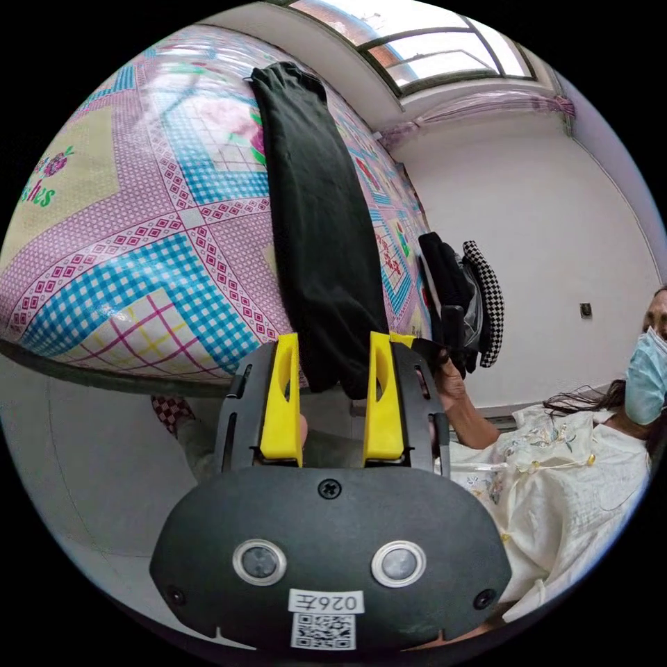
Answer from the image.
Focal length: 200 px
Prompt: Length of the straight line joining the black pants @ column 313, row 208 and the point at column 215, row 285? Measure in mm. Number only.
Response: 154

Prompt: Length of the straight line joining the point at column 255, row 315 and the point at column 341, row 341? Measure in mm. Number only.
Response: 94

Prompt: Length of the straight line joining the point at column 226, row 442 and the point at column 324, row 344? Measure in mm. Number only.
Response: 137

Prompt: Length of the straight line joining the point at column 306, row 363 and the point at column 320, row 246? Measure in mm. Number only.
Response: 129

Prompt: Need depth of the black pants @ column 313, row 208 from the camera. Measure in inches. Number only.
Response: 7.9

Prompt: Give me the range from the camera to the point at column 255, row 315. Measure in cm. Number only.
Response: 14.8

